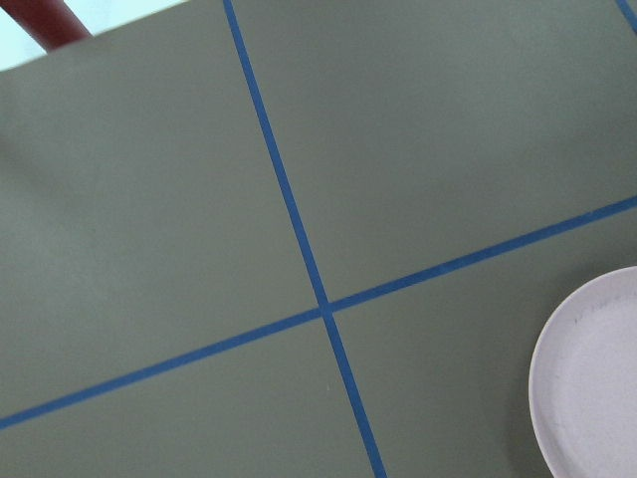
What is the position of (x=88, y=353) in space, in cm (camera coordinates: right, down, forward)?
(-25.6, 12.4, 51.4)

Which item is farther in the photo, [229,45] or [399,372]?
[229,45]

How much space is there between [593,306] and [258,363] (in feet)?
1.06

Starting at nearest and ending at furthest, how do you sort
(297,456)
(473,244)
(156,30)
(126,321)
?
(297,456) < (473,244) < (126,321) < (156,30)

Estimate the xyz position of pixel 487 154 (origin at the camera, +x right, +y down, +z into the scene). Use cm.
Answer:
(18.1, -9.3, 49.8)

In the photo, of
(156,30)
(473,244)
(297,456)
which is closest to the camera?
(297,456)

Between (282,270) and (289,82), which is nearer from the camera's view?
(282,270)

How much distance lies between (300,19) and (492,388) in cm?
48.1

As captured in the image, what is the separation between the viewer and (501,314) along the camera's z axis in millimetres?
445

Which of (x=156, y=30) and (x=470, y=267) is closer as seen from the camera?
(x=470, y=267)

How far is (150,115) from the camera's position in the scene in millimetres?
577

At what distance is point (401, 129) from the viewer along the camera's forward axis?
1.713ft

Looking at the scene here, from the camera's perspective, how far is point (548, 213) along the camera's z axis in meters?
0.47

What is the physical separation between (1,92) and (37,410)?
428 mm

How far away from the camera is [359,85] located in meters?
0.54

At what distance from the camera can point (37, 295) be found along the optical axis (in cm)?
54.7

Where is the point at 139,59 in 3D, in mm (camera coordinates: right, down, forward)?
(-233, -237, 602)

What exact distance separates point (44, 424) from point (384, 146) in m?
0.48

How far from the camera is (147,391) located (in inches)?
19.25

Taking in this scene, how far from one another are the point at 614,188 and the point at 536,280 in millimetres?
124

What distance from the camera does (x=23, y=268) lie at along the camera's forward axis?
22.06 inches

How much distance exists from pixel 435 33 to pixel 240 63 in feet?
0.78

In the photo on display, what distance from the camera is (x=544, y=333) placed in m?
0.41
